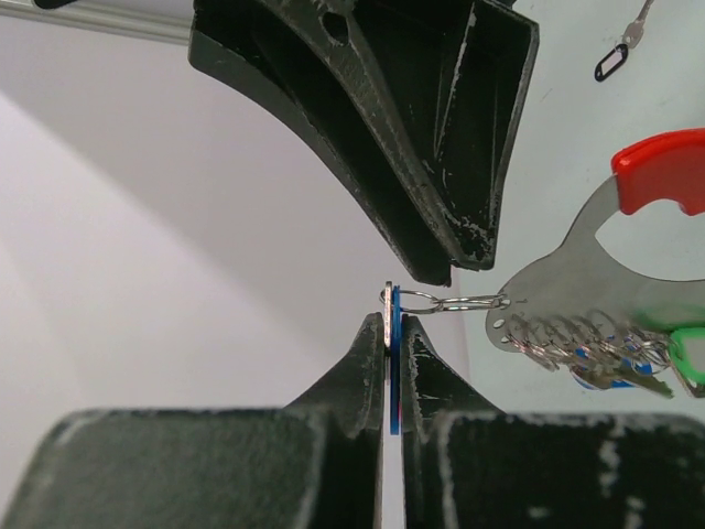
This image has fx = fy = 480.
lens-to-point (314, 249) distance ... 78.4cm.
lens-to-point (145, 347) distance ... 68.4cm.
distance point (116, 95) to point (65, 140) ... 10.9cm.
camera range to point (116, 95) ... 79.6cm.
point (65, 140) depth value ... 75.3cm.
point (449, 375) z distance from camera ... 9.4cm.
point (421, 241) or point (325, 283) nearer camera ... Point (421, 241).
